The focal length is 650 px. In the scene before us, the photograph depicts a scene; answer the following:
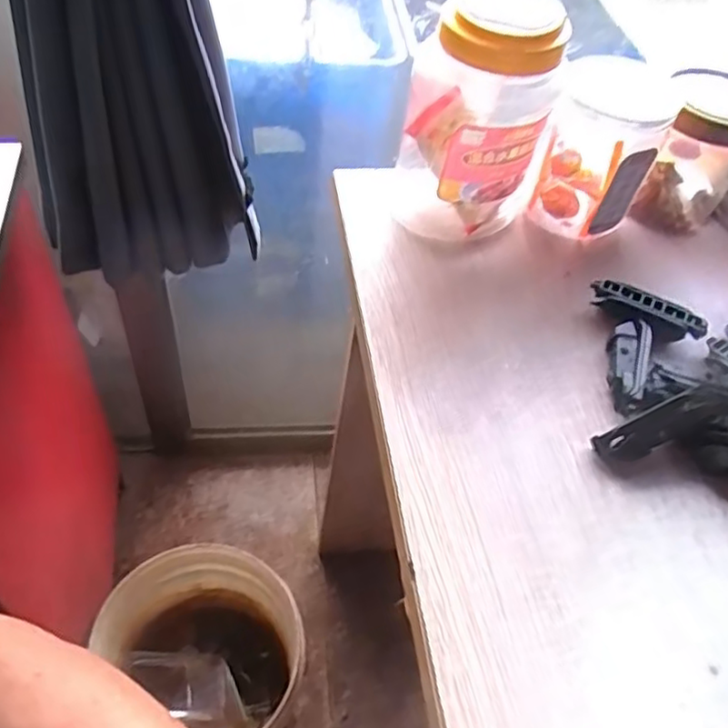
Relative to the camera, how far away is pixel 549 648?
0.349 m

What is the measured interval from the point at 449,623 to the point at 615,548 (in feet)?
0.361

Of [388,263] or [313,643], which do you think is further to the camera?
[313,643]

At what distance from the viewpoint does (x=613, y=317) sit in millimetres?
485

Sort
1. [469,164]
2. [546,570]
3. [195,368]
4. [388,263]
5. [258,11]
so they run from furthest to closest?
[195,368] > [258,11] > [388,263] > [469,164] > [546,570]

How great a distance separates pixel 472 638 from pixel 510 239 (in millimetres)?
321

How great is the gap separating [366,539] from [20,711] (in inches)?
33.09

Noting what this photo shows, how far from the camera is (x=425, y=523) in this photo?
38.0 cm

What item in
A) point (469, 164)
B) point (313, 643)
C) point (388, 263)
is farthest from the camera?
point (313, 643)

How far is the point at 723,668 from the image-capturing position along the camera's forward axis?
0.353 m

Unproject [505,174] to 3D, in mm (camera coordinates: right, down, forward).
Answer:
(104, -141, 487)

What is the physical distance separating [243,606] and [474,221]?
75.4 cm

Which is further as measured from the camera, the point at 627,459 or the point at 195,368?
the point at 195,368

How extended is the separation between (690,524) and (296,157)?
92.7 cm

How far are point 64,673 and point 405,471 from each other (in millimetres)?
206

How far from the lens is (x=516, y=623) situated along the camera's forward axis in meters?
0.355

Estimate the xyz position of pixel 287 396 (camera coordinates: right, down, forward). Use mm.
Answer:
(-144, 60, 1214)

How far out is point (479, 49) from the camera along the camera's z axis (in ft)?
1.358

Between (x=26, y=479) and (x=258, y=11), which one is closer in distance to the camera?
(x=258, y=11)

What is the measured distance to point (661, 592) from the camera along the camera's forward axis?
1.227ft

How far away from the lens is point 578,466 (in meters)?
0.415

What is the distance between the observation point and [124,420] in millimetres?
1217

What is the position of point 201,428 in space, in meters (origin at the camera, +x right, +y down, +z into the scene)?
(-0.300, 0.118, 1.184)
